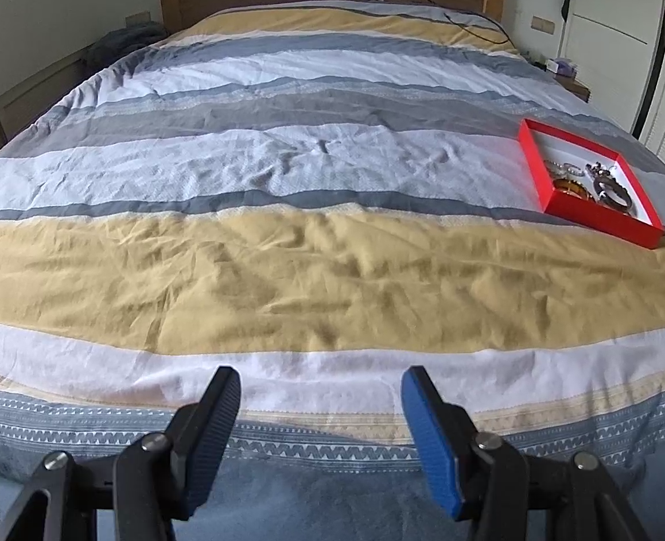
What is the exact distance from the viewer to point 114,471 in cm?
5.8

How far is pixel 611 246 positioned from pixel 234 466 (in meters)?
0.451

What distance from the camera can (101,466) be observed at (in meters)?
0.063

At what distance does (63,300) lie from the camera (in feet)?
0.864

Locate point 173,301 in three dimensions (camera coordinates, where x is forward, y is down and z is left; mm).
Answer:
(268, 25, 130)

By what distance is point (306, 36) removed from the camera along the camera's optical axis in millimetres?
1064

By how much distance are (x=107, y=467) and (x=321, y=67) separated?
0.846m

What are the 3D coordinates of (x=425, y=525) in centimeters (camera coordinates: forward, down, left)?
(14.7, 13.5, -5.1)

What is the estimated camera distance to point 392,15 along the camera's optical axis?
1225 mm

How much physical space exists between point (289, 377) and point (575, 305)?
0.264 meters

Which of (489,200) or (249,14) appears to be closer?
(489,200)

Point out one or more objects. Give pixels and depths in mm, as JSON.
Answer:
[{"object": "red box", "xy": [533, 164], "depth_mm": 413}]

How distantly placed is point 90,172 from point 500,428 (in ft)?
1.889

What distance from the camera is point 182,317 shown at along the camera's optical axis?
259 millimetres

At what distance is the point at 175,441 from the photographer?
7.2 cm

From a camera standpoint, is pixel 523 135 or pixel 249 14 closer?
pixel 523 135

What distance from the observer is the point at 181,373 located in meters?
0.227

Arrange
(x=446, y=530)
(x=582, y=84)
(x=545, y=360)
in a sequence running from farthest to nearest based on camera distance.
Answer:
(x=582, y=84) > (x=545, y=360) > (x=446, y=530)
